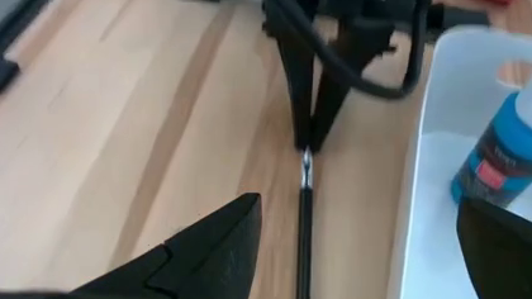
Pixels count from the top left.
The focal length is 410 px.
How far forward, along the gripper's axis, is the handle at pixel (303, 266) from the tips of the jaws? About 8.1 cm.
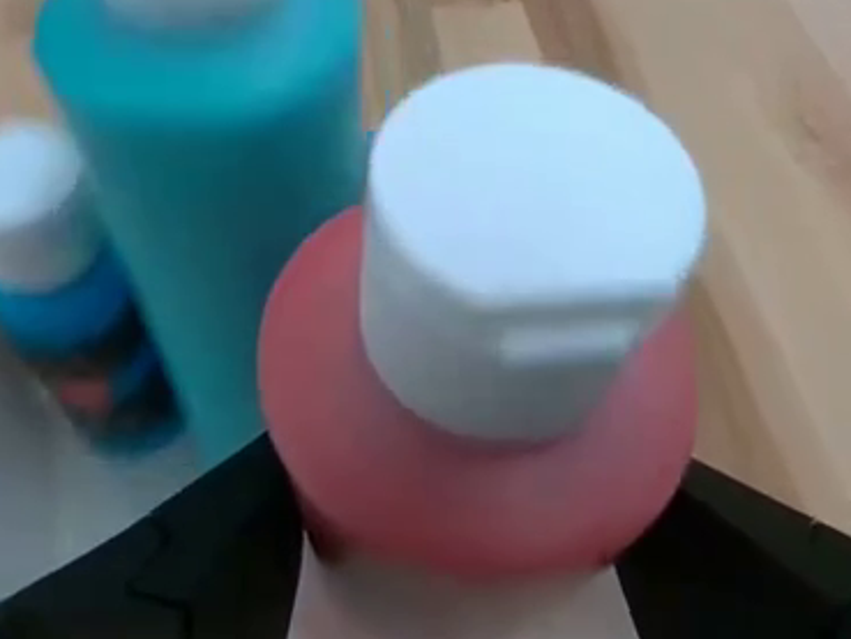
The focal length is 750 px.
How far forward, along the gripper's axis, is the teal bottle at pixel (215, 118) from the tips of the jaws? About 0.5 cm.
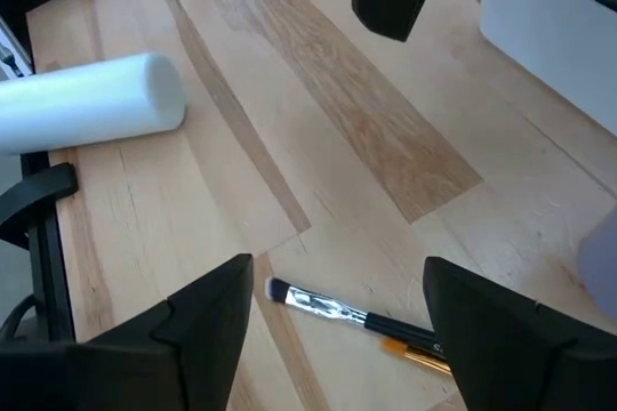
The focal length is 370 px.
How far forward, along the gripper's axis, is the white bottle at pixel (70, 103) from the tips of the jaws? About 14.0 cm.
